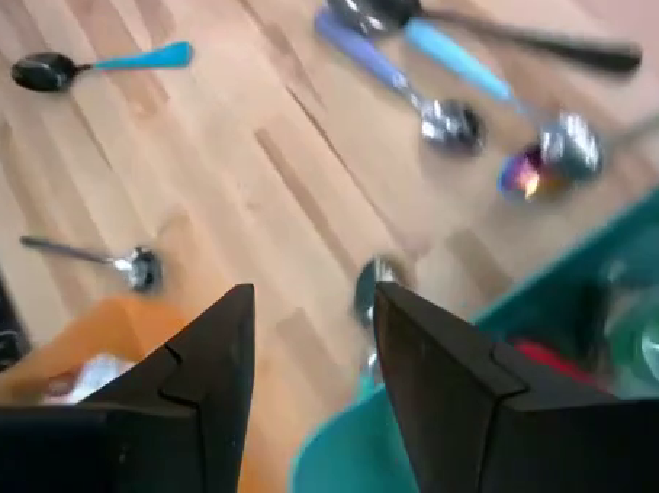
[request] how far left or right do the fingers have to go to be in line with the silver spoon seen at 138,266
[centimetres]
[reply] 13.2 left
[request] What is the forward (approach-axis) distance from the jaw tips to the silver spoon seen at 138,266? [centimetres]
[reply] 27.2
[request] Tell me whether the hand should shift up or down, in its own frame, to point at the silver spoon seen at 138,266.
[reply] down
